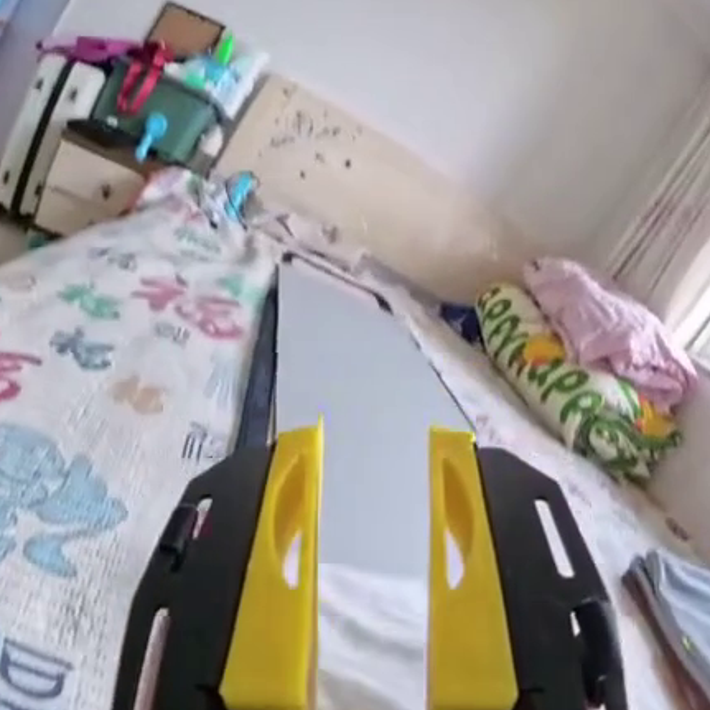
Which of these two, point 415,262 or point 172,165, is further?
point 415,262

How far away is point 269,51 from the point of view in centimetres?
211.6

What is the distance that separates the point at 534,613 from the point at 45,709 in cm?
32.5

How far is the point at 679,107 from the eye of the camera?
2409 millimetres

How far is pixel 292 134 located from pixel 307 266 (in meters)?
0.94

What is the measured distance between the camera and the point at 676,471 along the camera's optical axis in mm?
1660

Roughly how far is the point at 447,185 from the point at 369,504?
2258 millimetres

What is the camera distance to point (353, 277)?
2037 millimetres

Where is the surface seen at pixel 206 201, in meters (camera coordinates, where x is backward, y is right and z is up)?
(-1.736, -0.576, 0.608)

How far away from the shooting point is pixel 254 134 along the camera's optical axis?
2.23 m

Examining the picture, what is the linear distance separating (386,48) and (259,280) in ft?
5.67

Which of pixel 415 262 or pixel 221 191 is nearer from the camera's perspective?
pixel 221 191

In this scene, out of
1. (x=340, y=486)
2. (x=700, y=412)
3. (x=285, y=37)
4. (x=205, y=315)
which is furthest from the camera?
(x=285, y=37)

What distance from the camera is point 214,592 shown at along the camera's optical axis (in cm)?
7.2

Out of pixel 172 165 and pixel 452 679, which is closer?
pixel 452 679

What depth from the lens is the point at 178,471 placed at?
0.48m

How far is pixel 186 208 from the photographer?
1.61 metres

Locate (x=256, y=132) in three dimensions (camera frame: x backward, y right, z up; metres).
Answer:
(-2.231, -0.503, 1.143)

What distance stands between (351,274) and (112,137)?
1236 mm

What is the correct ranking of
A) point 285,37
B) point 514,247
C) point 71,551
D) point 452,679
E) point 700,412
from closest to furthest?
1. point 452,679
2. point 71,551
3. point 700,412
4. point 285,37
5. point 514,247

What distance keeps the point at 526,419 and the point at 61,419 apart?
59.42 inches

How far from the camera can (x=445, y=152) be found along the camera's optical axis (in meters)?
2.42

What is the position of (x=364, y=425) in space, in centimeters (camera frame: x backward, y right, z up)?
(-77.4, 1.7, -11.8)
